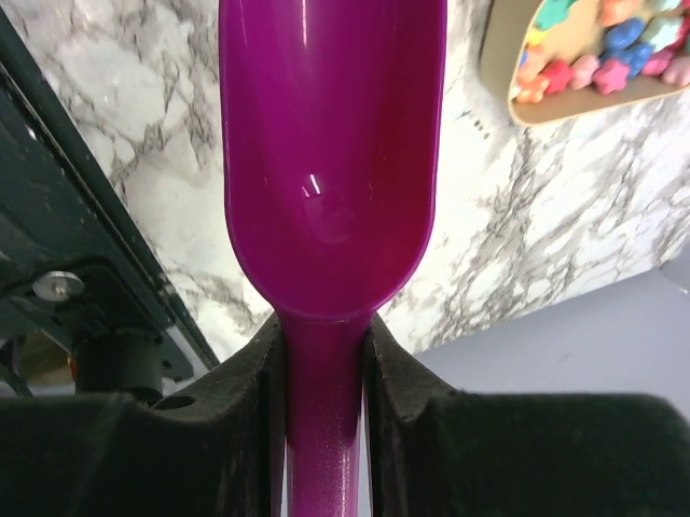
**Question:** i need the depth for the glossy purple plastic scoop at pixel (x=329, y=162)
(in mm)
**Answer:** around 126mm

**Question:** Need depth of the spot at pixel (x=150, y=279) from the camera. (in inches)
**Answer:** around 13.2in

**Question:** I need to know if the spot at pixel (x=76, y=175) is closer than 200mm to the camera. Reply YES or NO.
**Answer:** NO

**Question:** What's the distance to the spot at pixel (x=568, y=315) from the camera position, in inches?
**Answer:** around 27.1in

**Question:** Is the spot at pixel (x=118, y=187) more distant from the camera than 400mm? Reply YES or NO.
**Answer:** NO

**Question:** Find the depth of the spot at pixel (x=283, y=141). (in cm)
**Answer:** around 12.2cm

